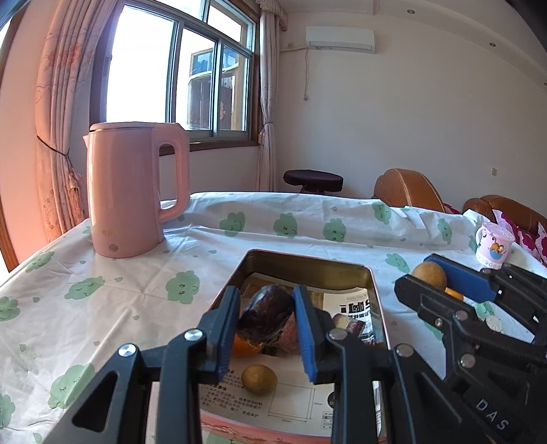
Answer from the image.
Relative to the camera, is the spot at pixel (x=307, y=81) nearer than the spot at pixel (x=121, y=176)? (yes/no)
No
What's the z-distance of the spot at pixel (x=293, y=90) from the camera? Spell it out.
Two thousand two hundred ninety-seven millimetres
At what distance from the camera does the spot at pixel (x=177, y=279) appear? Spell it out.
Two hundred sixty-nine millimetres
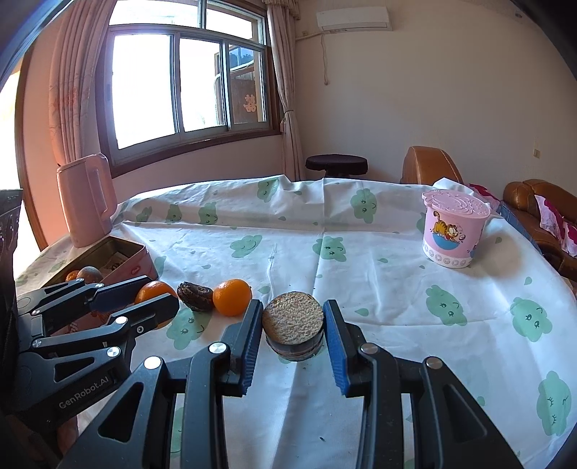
Relative to the camera, is the spot at pixel (x=318, y=91) nearer than the spot at pixel (x=435, y=256)? (yes/no)
No
What's the z-distance of the spot at pixel (x=223, y=165) from the camera? Spell it out.
One thousand six hundred thirty-seven millimetres
At what distance from the camera does the spot at pixel (x=388, y=126) appear? Spell it out.
One thousand eight hundred eighty-one millimetres
